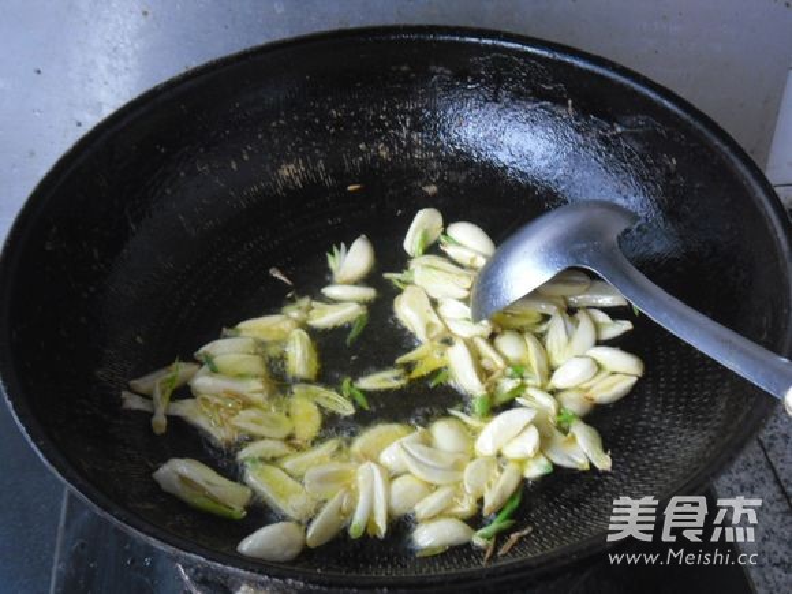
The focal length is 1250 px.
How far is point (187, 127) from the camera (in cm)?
52.7
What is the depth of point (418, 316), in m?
0.505
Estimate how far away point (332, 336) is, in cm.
50.8
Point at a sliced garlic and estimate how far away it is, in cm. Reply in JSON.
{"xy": [279, 490], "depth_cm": 45.1}
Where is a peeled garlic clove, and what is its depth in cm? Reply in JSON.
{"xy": [202, 488], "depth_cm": 44.6}
